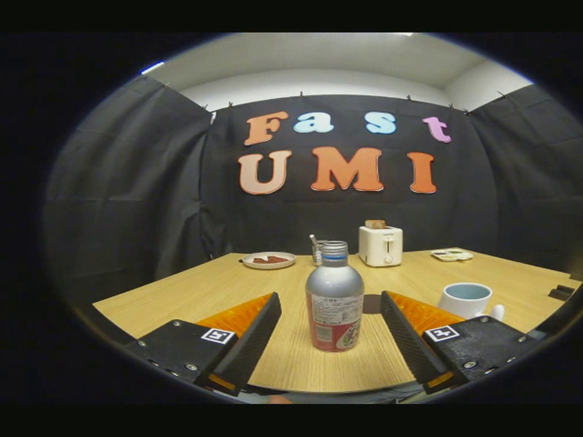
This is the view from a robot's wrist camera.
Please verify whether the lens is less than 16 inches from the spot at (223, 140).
no
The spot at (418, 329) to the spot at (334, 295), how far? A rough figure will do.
~4 inches
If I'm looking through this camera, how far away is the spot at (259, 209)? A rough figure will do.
~36 inches
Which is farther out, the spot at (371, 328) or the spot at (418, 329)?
the spot at (371, 328)
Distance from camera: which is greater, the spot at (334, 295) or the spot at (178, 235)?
the spot at (178, 235)
